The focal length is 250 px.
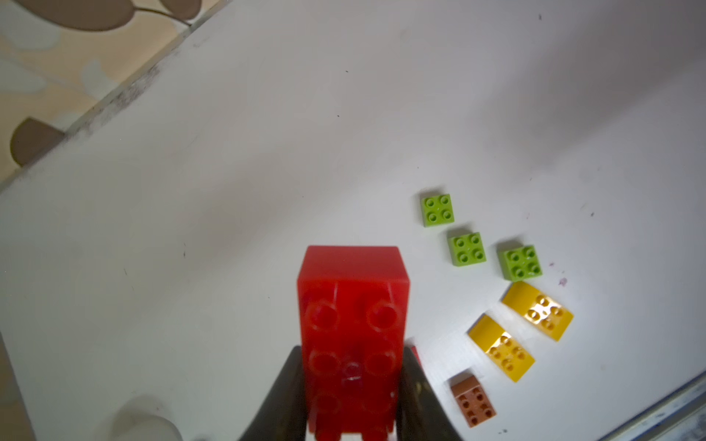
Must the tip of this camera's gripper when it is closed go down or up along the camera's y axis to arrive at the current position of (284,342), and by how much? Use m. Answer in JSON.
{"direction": "down", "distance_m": 0.095}

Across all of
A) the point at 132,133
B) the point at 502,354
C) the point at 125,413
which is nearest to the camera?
the point at 502,354

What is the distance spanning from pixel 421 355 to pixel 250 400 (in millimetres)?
222

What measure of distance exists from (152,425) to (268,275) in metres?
0.226

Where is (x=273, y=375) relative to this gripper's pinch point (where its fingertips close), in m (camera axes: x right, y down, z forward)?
(-0.099, 0.133, 0.215)

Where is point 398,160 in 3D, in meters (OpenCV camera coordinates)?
(0.060, -0.071, 0.316)

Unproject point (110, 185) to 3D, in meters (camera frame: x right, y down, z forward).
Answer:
(-0.370, -0.050, 0.376)

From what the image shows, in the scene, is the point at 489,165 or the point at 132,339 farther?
the point at 132,339

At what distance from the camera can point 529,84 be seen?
0.303 meters

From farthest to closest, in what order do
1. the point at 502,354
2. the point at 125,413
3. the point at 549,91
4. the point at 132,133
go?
the point at 132,133
the point at 125,413
the point at 549,91
the point at 502,354

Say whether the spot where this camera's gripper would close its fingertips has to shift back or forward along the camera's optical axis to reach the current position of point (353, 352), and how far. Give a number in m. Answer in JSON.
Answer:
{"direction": "back", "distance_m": 0.022}

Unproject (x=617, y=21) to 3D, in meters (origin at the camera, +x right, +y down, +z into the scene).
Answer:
(0.319, -0.223, 0.296)

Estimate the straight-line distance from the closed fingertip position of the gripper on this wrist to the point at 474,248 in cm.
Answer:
23.4

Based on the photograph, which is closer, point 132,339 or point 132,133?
point 132,339

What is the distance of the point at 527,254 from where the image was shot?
0.275 metres

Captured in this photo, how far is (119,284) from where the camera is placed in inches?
13.98

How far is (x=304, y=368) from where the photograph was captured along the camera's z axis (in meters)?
0.077

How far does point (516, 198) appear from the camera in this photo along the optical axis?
29.2 cm

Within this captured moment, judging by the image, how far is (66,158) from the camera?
39.3 cm

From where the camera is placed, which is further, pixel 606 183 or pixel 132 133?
pixel 132 133

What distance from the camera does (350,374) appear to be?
0.075m

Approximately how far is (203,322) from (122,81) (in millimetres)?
385

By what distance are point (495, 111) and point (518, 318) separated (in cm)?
23.2

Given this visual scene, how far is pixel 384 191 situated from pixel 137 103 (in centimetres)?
40.9

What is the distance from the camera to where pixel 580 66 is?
29.6 centimetres

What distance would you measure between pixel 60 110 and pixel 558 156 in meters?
0.727

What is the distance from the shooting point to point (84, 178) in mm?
384
